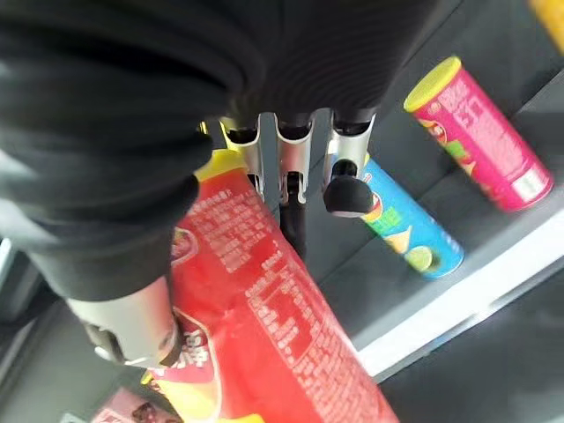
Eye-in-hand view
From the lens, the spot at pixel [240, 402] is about 8.2cm away.
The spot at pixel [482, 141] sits 28.7cm from the camera.
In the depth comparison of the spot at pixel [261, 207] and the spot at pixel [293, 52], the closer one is the spot at pixel [293, 52].
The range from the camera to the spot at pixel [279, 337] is 9.1cm.
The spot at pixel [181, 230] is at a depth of 8.8cm.
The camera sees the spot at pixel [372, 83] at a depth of 7.5cm.
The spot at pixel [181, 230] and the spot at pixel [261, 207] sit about 3.2cm from each other.
